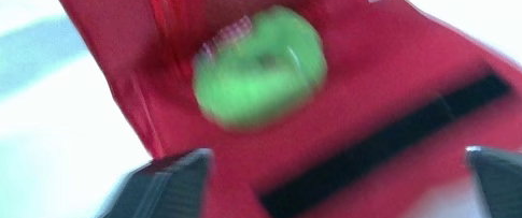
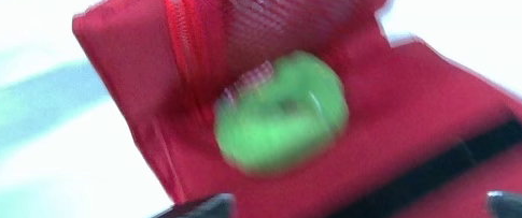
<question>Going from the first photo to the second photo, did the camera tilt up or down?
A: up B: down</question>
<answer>A</answer>
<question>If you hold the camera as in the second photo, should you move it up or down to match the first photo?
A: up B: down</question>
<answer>B</answer>
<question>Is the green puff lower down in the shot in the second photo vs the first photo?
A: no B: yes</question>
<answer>B</answer>
